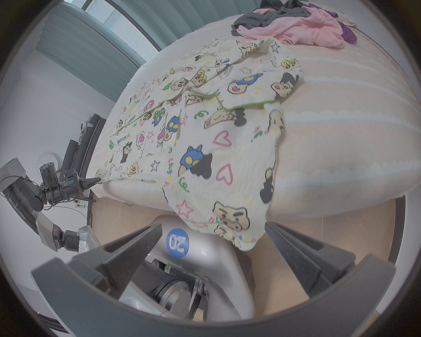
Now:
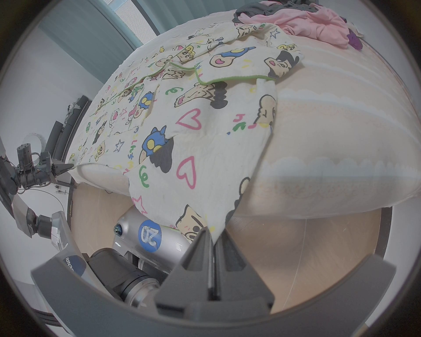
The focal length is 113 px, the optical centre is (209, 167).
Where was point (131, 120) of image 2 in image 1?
[162, 143]
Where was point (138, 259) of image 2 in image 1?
[165, 265]
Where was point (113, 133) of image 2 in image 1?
[145, 154]
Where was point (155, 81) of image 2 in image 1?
[177, 106]
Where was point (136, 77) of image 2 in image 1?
[153, 100]
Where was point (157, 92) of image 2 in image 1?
[183, 116]
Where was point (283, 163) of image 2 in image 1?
[292, 173]
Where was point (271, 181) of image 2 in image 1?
[285, 187]
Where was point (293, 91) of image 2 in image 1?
[297, 111]
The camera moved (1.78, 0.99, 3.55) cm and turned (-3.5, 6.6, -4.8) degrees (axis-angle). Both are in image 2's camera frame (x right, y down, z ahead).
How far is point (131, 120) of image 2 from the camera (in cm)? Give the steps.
Match in image 1: (162, 143)
Lens distortion: too large to triangulate
Depth by eye ~ 14.7 cm
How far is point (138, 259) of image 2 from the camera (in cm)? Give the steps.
Match in image 1: (165, 265)
Lens distortion: too large to triangulate
Depth by eye ~ 31.8 cm
